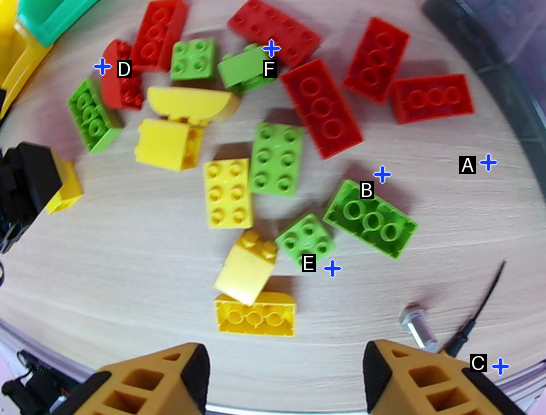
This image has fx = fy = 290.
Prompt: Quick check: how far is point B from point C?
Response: Taking depth into account, point B and point C are 0.306 metres apart.

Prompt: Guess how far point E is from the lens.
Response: The camera sees point E at a depth of 0.223 metres.

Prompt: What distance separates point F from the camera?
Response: Looking through the camera, point F is about 0.173 metres away.

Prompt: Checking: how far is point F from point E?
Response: Point F and point E sit about 0.171 metres from each other.

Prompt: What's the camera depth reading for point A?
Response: Seen from the camera, point A lies at a depth of 0.194 metres.

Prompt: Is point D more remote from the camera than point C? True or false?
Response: False.

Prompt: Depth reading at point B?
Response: From the viewpoint of this photo, point B is 0.204 metres away.

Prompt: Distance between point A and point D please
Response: The estimated distance from point D to point A is 0.332 metres.

